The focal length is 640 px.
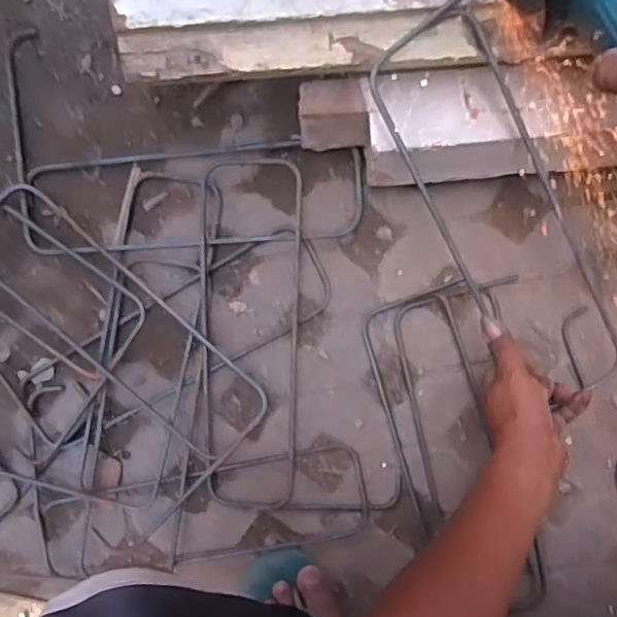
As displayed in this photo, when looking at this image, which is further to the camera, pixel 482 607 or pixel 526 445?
pixel 526 445

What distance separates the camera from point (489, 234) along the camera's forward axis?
2.250ft

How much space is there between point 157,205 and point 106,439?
253 millimetres

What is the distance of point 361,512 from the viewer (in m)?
0.65

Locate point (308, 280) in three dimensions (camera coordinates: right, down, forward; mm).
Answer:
(-1, -23, 684)

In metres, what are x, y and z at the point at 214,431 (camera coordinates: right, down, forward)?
(-0.101, 0.135, 0.667)

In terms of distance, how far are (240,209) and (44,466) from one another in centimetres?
34.5

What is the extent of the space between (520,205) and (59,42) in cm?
49.7

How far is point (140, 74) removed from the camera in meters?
0.58

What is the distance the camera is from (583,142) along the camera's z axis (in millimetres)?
572

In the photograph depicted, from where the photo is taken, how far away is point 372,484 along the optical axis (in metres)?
0.67

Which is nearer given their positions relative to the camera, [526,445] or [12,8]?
[526,445]

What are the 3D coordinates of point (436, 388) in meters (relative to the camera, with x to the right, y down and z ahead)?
(0.134, 0.089, 0.668)

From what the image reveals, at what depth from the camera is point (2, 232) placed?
2.253 feet

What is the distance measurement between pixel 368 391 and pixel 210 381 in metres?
0.17

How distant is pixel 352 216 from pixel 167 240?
0.20m

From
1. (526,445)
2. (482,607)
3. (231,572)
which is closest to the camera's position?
(482,607)

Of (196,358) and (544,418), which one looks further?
(196,358)

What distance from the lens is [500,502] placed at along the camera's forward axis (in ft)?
1.50

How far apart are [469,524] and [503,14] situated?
0.40m

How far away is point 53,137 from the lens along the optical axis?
0.69m

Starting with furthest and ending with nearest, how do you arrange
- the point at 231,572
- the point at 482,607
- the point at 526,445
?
the point at 231,572 → the point at 526,445 → the point at 482,607

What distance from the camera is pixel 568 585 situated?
2.098 feet
